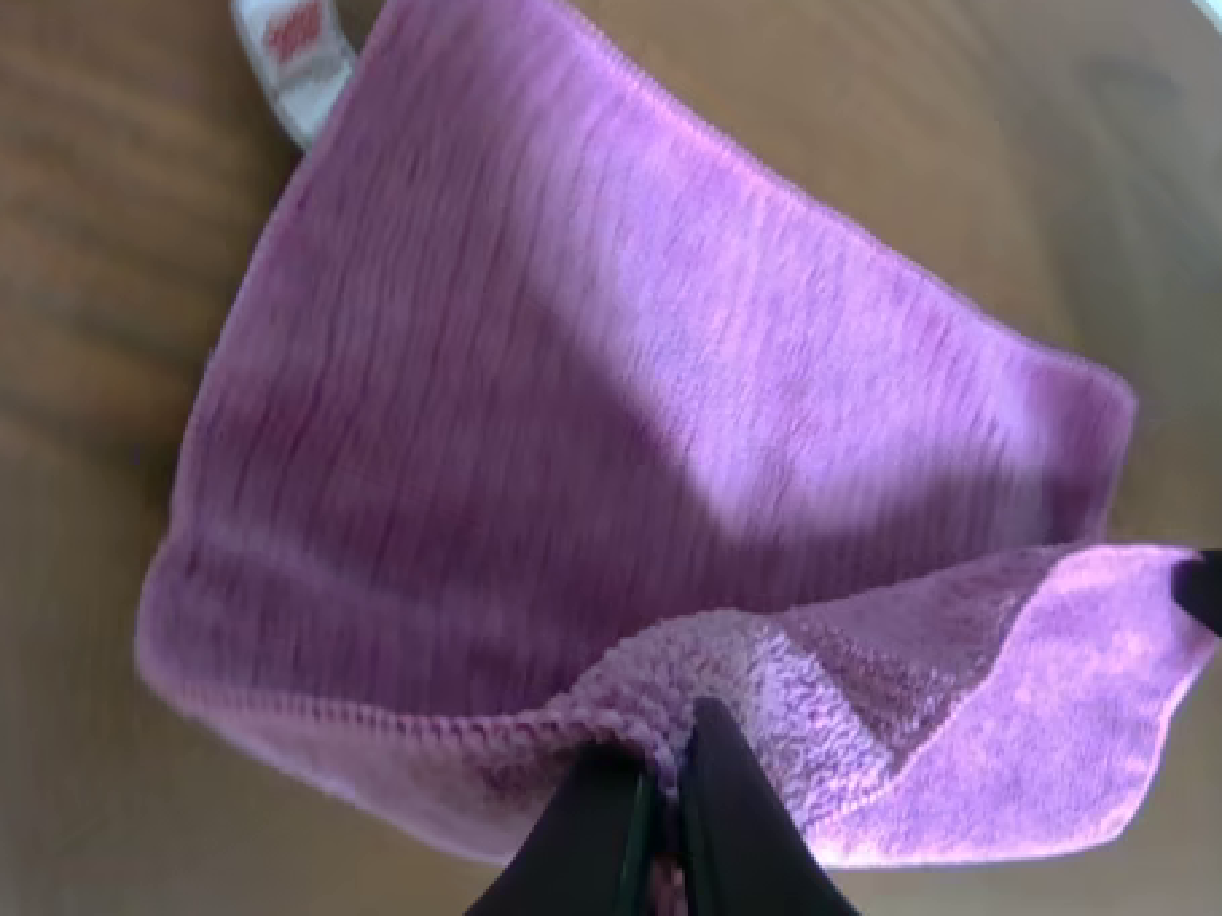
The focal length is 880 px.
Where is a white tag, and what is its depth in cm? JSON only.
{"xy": [283, 4], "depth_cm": 17.7}
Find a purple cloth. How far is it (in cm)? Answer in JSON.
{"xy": [629, 460], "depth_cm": 21.7}
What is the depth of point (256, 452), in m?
0.168
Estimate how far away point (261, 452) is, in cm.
16.8
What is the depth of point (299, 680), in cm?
16.7
